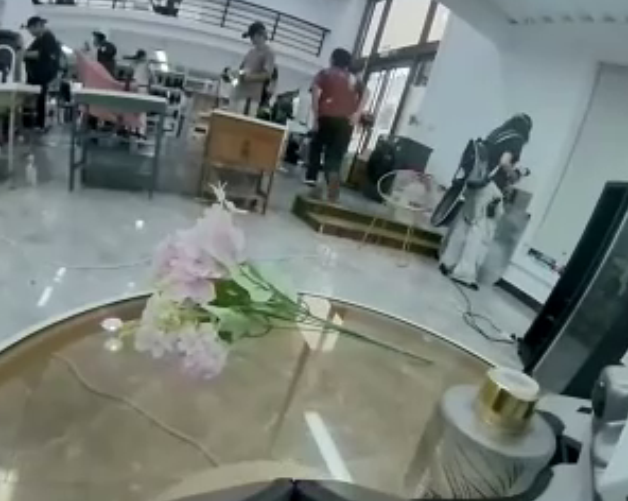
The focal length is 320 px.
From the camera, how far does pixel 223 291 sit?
23.3 cm

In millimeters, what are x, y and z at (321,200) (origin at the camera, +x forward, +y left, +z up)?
(3204, -74, 493)

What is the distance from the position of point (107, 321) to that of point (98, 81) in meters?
3.307

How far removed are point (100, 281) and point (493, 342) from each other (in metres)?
1.983

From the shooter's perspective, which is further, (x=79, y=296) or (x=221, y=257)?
(x=79, y=296)

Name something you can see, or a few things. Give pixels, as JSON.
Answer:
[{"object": "round table", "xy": [22, 448]}]

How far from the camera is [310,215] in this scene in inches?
115.03

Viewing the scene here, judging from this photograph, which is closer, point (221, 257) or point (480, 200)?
point (221, 257)

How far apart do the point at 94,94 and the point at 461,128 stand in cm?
383.8

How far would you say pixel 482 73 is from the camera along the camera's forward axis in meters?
3.661

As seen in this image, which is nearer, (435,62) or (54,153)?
(54,153)

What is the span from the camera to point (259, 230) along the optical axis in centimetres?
231.7

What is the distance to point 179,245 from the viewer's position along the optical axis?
234 mm

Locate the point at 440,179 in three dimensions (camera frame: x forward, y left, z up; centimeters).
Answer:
(401.6, -158.4, 92.8)

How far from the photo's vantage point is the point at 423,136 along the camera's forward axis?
4.117m

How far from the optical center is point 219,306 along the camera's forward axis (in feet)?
0.752

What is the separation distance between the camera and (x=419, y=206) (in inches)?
140.89

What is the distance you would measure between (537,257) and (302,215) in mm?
2409
